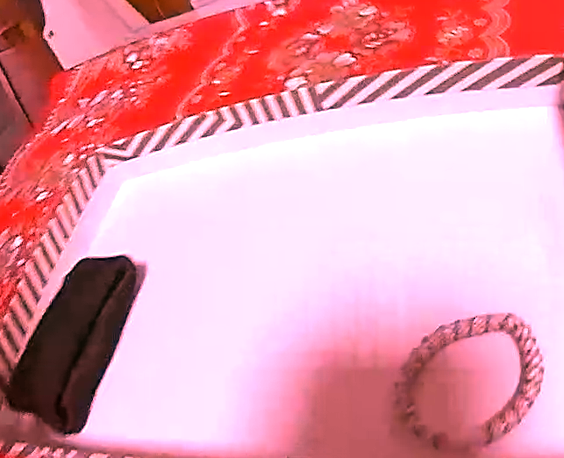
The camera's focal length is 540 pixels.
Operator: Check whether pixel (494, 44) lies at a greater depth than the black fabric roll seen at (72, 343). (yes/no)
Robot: yes
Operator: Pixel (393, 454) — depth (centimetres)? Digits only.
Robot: 18.7
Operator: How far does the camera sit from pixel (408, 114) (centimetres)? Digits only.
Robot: 31.3
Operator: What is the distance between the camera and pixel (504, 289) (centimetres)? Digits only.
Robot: 21.4
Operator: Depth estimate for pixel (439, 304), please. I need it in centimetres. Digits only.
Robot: 22.3
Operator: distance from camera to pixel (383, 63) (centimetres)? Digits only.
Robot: 38.6
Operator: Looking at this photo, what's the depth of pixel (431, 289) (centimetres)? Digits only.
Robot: 23.0
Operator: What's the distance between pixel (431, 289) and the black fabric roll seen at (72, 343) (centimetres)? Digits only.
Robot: 18.8
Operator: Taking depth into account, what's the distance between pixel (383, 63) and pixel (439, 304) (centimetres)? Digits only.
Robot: 22.6
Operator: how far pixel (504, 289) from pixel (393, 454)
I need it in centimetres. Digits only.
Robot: 8.5
